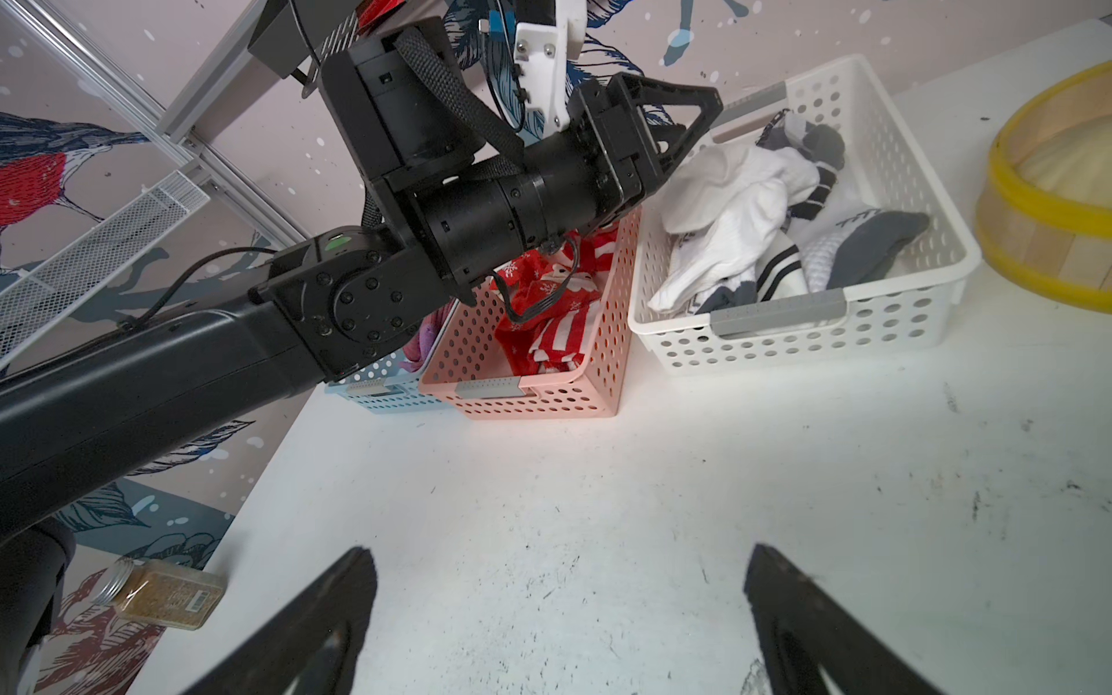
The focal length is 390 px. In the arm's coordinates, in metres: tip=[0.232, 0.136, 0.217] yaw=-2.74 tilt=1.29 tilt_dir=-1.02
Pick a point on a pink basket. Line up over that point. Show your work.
Pink basket: pixel (542, 403)
Spot straight below the gripper: (728, 683)
Offset right in the image ≈ -0.108 m
Offset up in the image ≈ 0.200 m
Image right, in the arm's axes = (cos(yaw), sin(yaw)) = (cos(-2.74), sin(-2.74)) = (-0.920, -0.391)
Image up, in the arm's axes = (-sin(yaw), cos(yaw)) = (0.391, -0.920)
Move = offset right × image right + offset up × image up = -0.108 × (-0.920, -0.391) + 0.200 × (0.391, -0.920) = (0.178, -0.142) m
Target = tip + move = (0.232, 0.136) + (0.178, -0.142) = (0.410, -0.006) m
Distance to move = √(0.178² + (-0.142)²) = 0.228 m
Lined up to begin with (within 0.02 m)? 0.228 ≥ 0.02, so no
